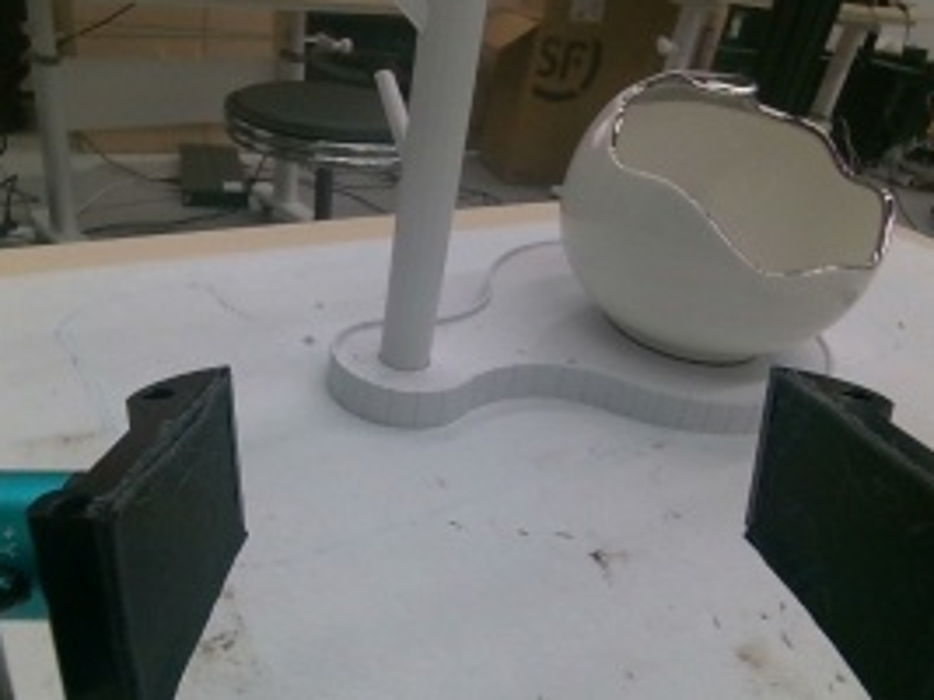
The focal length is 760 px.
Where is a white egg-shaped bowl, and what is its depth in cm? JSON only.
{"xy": [781, 243], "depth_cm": 35.9}
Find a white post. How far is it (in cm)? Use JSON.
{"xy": [449, 47], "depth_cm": 23.4}
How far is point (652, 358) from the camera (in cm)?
33.3
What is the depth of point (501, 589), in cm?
22.4
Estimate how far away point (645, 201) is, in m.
0.288
